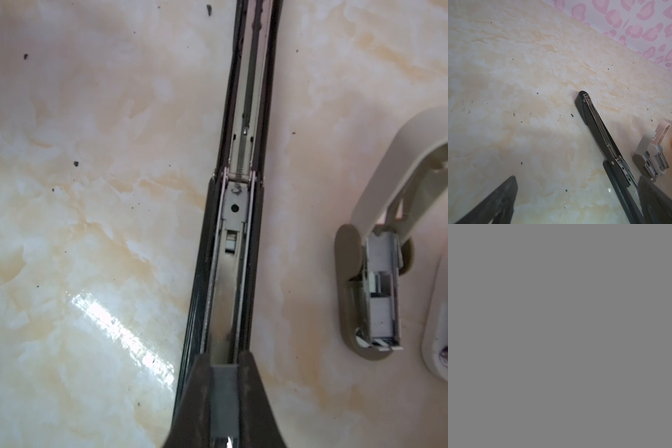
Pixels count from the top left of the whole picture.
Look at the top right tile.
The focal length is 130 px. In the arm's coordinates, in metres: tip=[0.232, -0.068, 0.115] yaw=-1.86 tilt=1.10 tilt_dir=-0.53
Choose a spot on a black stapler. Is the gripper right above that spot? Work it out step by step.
Black stapler: pixel (597, 126)
Going straight down, the gripper lands at: (542, 191)
Gap right in the picture ≈ 0.085 m
Gap up in the picture ≈ 0.100 m
Picture right, in the arm's axes = (cos(yaw), sin(yaw)) = (cos(-1.86), sin(-1.86)) = (-0.285, -0.958)
Picture up, in the arm's axes = (-sin(yaw), cos(yaw)) = (0.958, -0.285)
Move = gap right × picture right + gap up × picture up = 0.085 × (-0.285, -0.958) + 0.100 × (0.958, -0.285) = (0.072, -0.110) m
New position = tip + move = (0.232, -0.068) + (0.072, -0.110) = (0.304, -0.178) m
Distance to move = √(0.072² + (-0.110)²) = 0.131 m
Lined up (within 0.02 m)? 0.131 ≥ 0.02, so no
